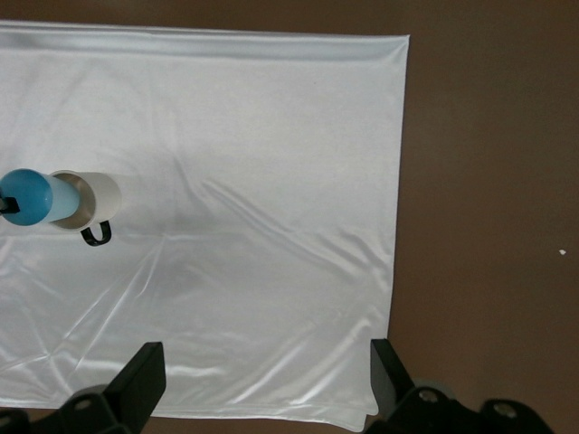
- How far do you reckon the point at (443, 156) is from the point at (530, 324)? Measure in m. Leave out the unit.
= 0.29
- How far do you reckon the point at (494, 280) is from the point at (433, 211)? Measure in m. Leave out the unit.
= 0.14
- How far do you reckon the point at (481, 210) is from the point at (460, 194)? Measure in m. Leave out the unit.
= 0.04
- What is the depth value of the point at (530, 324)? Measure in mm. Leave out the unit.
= 525
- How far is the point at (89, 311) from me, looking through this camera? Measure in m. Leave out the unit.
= 0.52
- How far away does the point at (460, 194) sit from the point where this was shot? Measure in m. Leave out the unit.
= 0.50
